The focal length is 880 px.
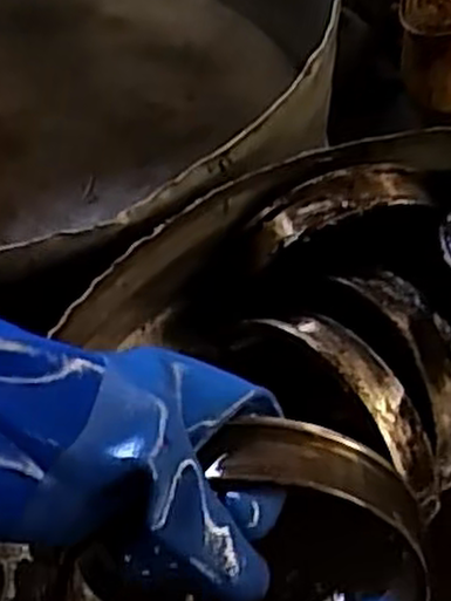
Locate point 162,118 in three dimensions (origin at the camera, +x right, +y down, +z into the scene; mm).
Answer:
(-64, -182, 882)

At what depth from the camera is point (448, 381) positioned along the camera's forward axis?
510 millimetres

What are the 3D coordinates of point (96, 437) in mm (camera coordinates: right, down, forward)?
(-49, 52, 332)

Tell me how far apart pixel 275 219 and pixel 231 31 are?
0.439 meters

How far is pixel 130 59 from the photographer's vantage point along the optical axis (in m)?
0.948

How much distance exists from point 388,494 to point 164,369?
112 mm

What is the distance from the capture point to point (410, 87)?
1084 millimetres

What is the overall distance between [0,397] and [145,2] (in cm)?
73.9

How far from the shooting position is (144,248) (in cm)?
52.7

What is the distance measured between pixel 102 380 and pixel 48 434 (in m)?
0.029

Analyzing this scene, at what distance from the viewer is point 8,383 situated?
1.065 ft

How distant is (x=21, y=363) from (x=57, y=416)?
0.98 inches

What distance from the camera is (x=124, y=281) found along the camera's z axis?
0.533 metres

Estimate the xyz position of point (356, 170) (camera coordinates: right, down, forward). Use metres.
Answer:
(0.083, -0.083, 0.565)

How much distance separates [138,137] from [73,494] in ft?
1.886

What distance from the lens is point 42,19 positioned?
966 millimetres

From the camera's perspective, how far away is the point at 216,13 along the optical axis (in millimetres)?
955

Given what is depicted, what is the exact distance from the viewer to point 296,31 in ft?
3.115
